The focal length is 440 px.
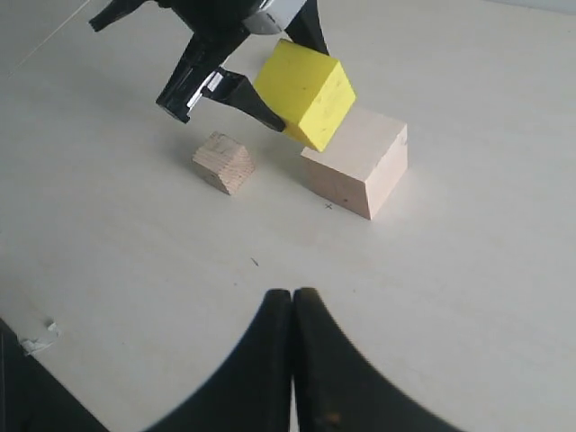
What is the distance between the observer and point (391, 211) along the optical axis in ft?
1.62

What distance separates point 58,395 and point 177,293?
0.521 ft

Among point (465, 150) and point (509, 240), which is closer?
point (509, 240)

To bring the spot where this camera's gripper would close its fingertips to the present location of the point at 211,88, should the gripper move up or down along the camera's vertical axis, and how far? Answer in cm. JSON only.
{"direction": "up", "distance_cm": 12.3}

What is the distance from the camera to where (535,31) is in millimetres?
580

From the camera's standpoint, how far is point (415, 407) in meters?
0.07

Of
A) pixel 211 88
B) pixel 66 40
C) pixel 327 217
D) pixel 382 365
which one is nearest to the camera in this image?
pixel 211 88

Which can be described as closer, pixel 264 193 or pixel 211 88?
pixel 211 88

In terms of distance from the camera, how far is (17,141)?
0.71m

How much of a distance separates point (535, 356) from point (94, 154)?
59.7 cm

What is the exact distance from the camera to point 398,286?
44.9cm

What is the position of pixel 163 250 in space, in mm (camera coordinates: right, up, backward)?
(-149, -63, -537)

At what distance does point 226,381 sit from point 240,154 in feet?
1.53

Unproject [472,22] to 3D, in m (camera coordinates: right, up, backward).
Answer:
(0.256, 0.243, -0.615)

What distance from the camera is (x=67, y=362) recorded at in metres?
0.49

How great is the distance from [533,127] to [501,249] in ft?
0.53

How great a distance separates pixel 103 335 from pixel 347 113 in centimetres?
36.4

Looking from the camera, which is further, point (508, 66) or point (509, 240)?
point (508, 66)

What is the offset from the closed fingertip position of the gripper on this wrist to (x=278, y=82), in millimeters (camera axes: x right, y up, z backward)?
(-8, 133, -257)

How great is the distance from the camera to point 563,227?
1.449 ft

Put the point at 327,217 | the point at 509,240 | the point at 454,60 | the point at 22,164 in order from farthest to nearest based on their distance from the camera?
the point at 22,164
the point at 454,60
the point at 327,217
the point at 509,240

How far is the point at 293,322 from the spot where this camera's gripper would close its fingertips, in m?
0.02

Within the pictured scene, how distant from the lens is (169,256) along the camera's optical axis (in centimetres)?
53.1

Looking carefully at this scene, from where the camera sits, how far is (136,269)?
0.53 metres

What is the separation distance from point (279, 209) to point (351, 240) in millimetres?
96

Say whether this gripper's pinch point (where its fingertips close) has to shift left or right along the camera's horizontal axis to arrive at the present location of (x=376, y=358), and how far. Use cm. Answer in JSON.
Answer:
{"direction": "right", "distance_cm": 8.3}

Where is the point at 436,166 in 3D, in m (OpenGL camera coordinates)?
(0.171, 0.038, -0.510)
